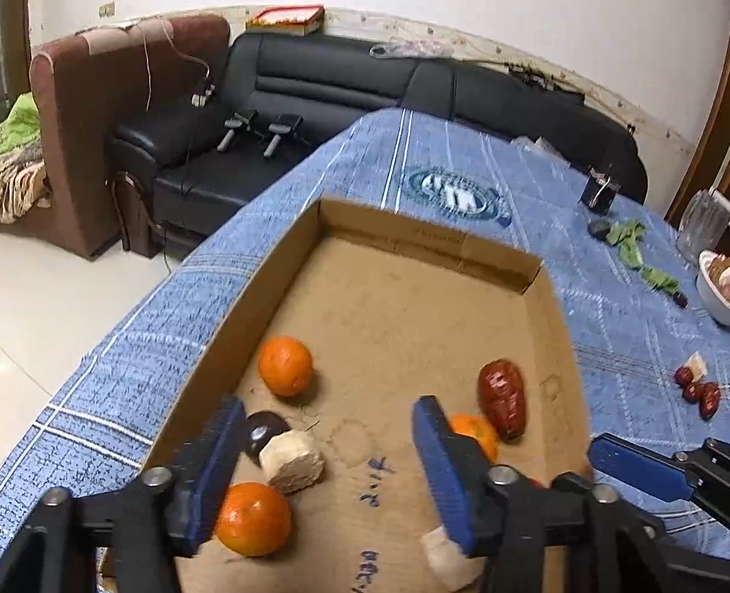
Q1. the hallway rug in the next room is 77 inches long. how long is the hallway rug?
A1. 77 inches

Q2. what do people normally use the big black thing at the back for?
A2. it's a sofa, used for sitting or lounging on.

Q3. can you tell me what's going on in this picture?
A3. robot gripper fingers hover over a shallow cardboard box holding orange fruits, a big red date and some pale chunks, with a living room behind.

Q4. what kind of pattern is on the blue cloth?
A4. thin white crossing lines

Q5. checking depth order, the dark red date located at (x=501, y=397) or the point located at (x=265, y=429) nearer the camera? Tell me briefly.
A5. The point located at (x=265, y=429) is closer to the camera.

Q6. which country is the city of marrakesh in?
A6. morocco

